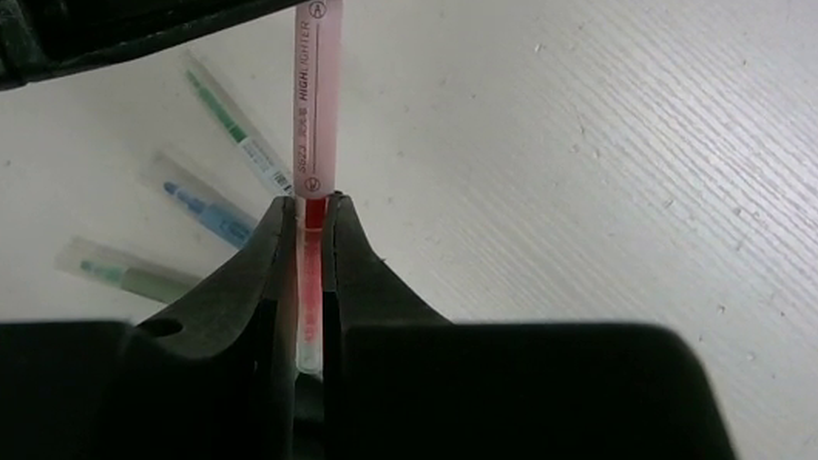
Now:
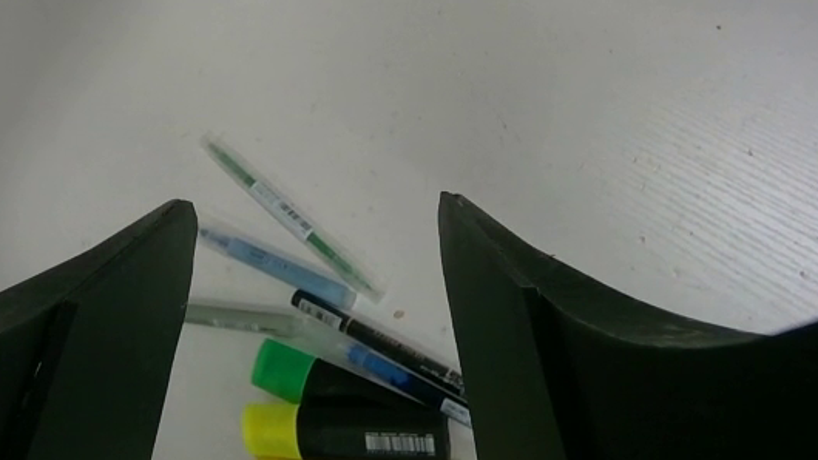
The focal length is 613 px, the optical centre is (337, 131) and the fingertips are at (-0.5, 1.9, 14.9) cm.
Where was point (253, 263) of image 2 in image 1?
[232, 241]
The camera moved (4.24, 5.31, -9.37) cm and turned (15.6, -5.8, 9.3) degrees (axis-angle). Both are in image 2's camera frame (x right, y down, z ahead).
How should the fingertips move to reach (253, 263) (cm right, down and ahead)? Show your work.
In image 1: (232, 241)
Lens distortion: small
Without the rotation = (232, 241) rotated by (-15.6, 5.8, -9.3) degrees = (323, 436)
Disparity in y = 436 - 263 = 173 px
Pixels from centre = 436 - 131 = 305 px
Depth = (focal length * move down - pixels from centre * move ahead) / disparity = (613 * 5.31 - 305 * (-9.37)) / 173 = (3255.03 - (-2857.85)) / 173 = 6112.88 / 173 = 35.3 cm
Right of the camera = (x - centre x) * depth / focal length = (253 - 337) * 35.3 / 613 = -4.8 cm
Down from the camera = (y - centre y) * depth / focal length = (263 - 131) * 35.3 / 613 = 7.6 cm
Offset = (right, down, depth) - fingertips = (-4.8, 7.6, 35.3) - (-0.5, 1.9, 14.9) = (-4.3, 5.7, 20.4) cm
If I closed now, would that point be between the fingertips? no
